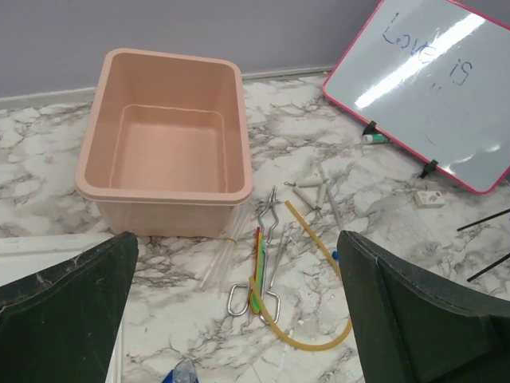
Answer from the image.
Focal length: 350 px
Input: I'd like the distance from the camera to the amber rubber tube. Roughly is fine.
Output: 0.48 metres
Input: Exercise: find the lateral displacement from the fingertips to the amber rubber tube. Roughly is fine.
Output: 0.08 metres right
